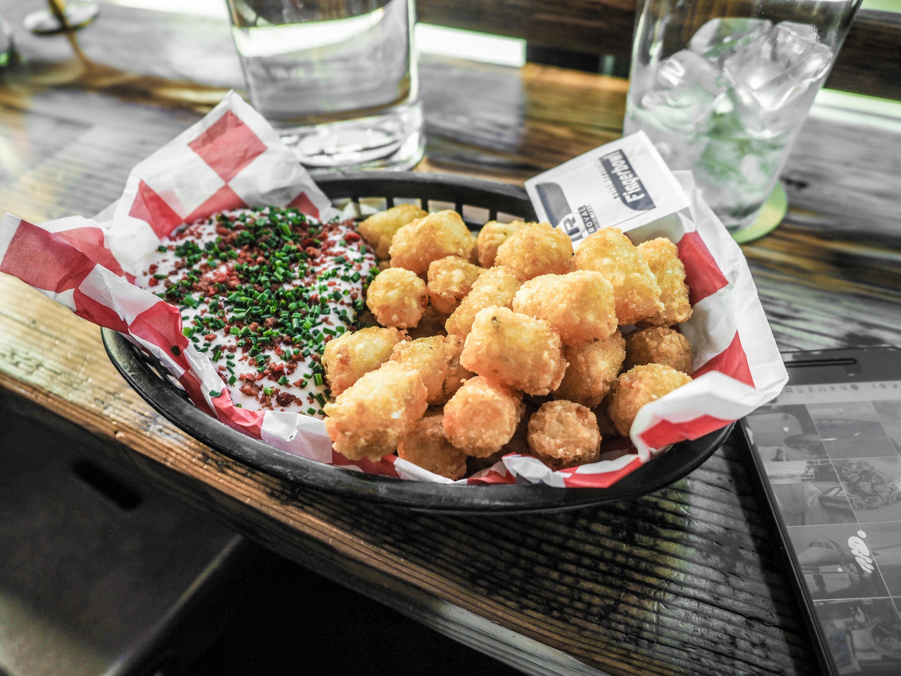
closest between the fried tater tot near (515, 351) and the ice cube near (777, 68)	the fried tater tot
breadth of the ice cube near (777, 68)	3.8 cm
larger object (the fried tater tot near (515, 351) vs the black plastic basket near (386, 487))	the black plastic basket
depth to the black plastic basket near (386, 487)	22.8 cm
